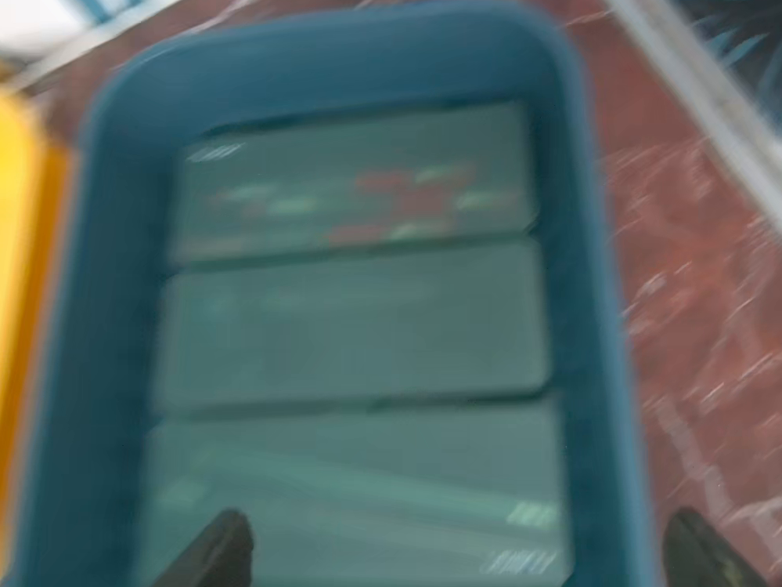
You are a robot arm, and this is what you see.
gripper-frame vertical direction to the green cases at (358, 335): down
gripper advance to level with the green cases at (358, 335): 0.159 m
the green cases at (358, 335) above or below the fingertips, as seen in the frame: above
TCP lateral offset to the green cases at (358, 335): 0.051 m left
